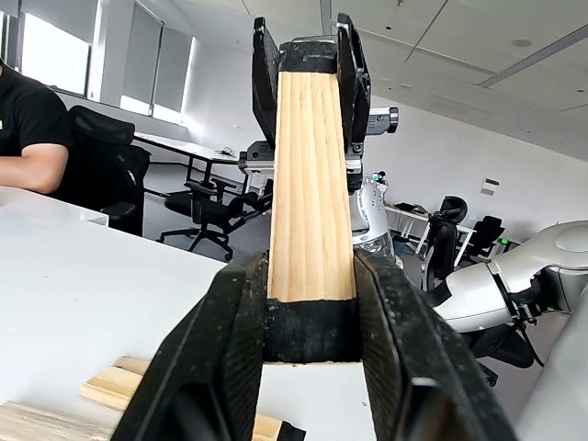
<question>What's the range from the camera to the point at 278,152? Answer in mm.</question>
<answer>Estimated at 115 millimeters.</answer>
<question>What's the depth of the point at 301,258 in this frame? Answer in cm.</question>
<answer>Maybe 8.9 centimeters.</answer>
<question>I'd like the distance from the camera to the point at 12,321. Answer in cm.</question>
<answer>I'd estimate 35.6 centimeters.</answer>
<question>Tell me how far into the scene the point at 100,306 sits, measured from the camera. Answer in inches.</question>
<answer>It's about 17.1 inches away.</answer>
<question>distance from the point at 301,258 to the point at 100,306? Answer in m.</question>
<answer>approx 0.477 meters</answer>
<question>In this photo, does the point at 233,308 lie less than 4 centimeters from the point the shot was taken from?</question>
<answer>no</answer>
